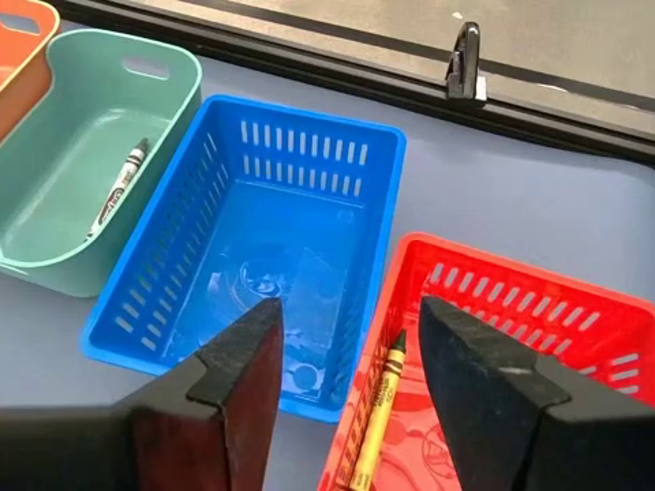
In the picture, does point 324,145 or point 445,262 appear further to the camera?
point 324,145

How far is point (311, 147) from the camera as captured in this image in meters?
0.254

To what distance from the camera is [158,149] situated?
225mm

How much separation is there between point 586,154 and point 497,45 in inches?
65.82

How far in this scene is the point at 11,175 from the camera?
24.6 centimetres

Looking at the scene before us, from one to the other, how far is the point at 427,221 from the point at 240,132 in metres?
0.125

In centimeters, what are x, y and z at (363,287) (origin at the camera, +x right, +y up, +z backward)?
(1.6, -1.9, -20.2)

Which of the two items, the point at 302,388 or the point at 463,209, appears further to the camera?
the point at 463,209

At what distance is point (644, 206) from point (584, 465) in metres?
0.293

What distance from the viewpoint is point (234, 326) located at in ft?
0.280

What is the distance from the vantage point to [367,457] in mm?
198

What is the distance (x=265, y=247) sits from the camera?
260 millimetres

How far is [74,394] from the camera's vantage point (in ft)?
0.711

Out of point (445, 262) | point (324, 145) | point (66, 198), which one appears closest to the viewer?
point (445, 262)

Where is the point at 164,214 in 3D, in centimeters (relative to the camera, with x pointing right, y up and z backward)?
(-8.0, 1.5, -21.4)

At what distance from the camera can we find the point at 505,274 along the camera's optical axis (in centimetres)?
19.9

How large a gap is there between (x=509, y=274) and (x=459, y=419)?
12.5 cm
